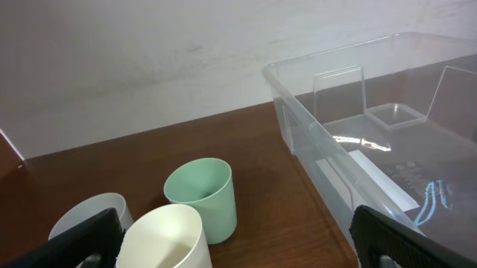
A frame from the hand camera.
After mirroring the image top-to-bottom, on which side of the gripper, left or right, would the outer cup located at (165, 243) sit?
Answer:
left
Would you agree or disagree with calling it a mistake to say the green cup located at (199, 185) is right of the gripper from the camera's view?
Answer:
agree
If a wipe transition reveals the image starting from the left edge, is the gripper revealed after or before the green cup located at (199, 185)?
Answer:
after
Hooking the outer cup located at (165, 243) and towing it leftward across the picture would take it which way, toward the centre or away from the centre?
Answer:
away from the centre
